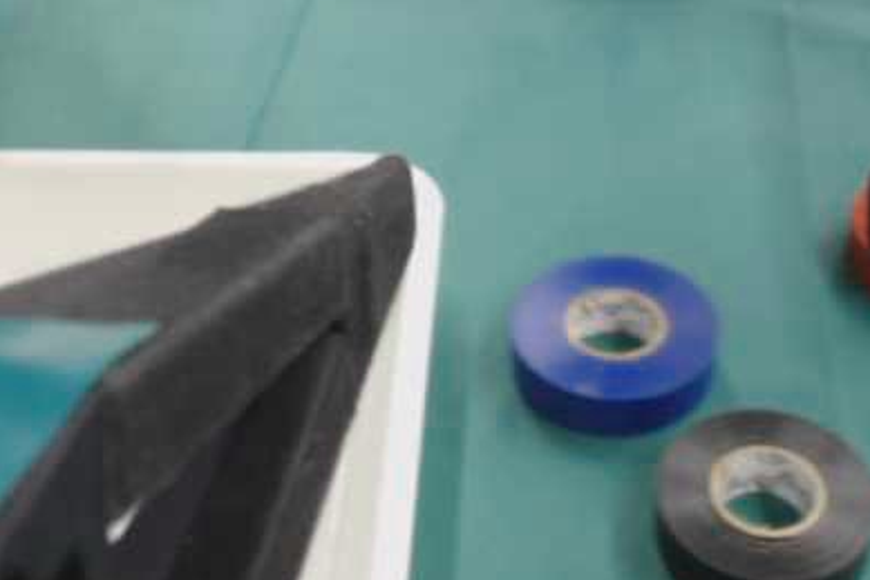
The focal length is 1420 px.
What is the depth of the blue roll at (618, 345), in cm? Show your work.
Actual size ≈ 7.1 cm
Edges: (513, 345), (714, 345)
Apparent size = 714 - 513 = 201 px
Depth = focal length · actual size / apparent size = 1420 · 7.1 / 201 = 50.2 cm
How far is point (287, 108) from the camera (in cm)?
64.2
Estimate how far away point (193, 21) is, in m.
0.698
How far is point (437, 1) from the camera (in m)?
0.726
